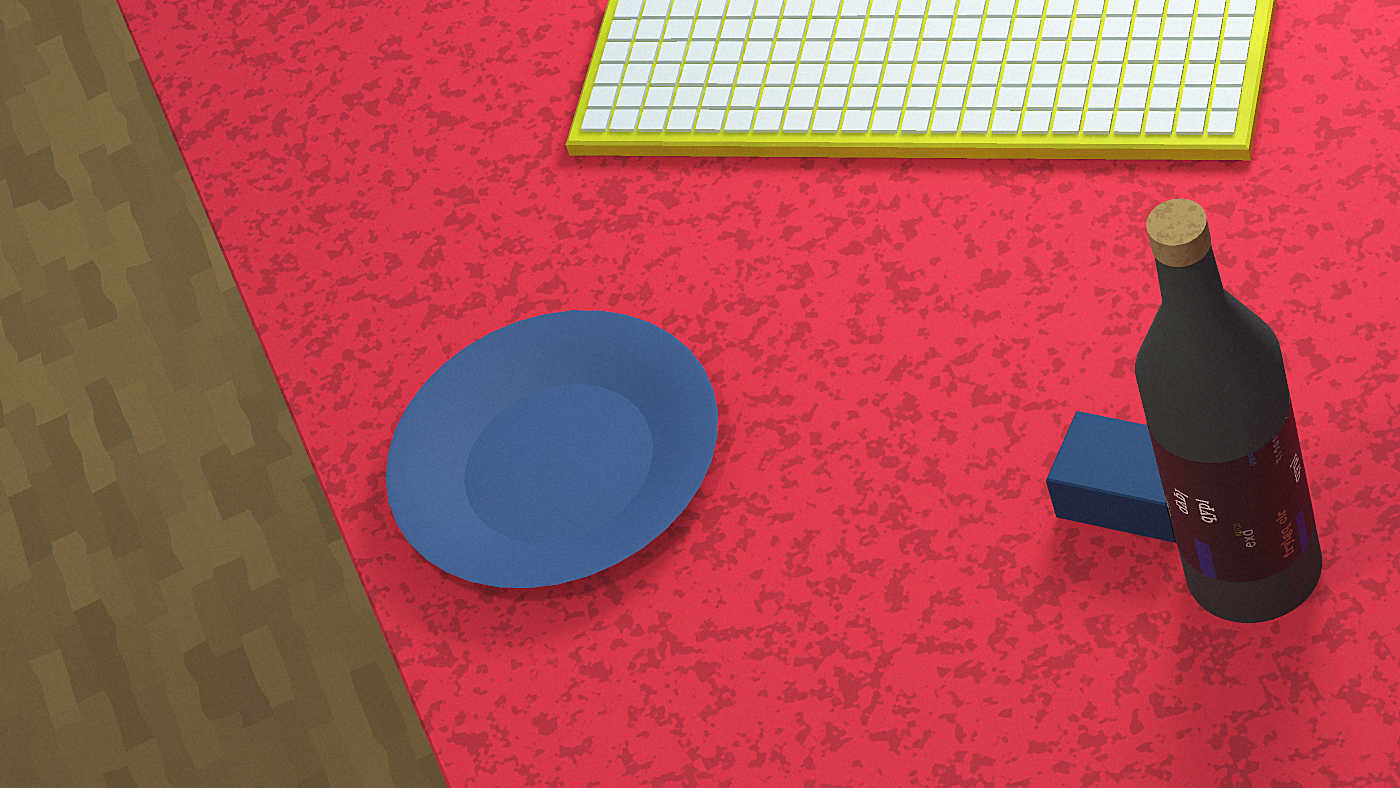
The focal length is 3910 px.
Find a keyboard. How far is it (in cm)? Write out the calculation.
Location: (926, 79)
Opposite edges: (585, 80), (1263, 80)
Span in the image = 1263 - 585 = 678 px
Real span ≈ 43.4 cm
Depth = focal length * real span / span in the image = 3910 * 43.4 / 678 = 250.3 cm
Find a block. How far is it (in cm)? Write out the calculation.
Location: (1109, 478)
Opposite edges: (1107, 527), (1129, 422)
Span in the image = sqrt((1129 - 1107)^2 + (527 - 422)^2) = 107 px
Real span ≈ 6.0 cm
Depth = focal length * real span / span in the image = 3910 * 6.0 / 107 = 219.3 cm
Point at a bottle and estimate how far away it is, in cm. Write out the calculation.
Location: (1224, 433)
Opposite edges: (1148, 427), (1289, 393)
Span in the image = sqrt((1289 - 1148)^2 + (427 - 393)^2) = 145 px
Real span ≈ 7.5 cm
Depth = focal length * real span / span in the image = 3910 * 7.5 / 145 = 202.2 cm
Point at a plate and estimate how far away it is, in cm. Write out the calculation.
Location: (551, 449)
Opposite edges: (394, 516), (709, 381)
Span in the image = sqrt((709 - 394)^2 + (516 - 381)^2) = 343 px
Real span ≈ 20.3 cm
Depth = focal length * real span / span in the image = 3910 * 20.3 / 343 = 231.4 cm
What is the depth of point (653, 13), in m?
2.514
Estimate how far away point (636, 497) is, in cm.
229.3
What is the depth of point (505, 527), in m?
2.304
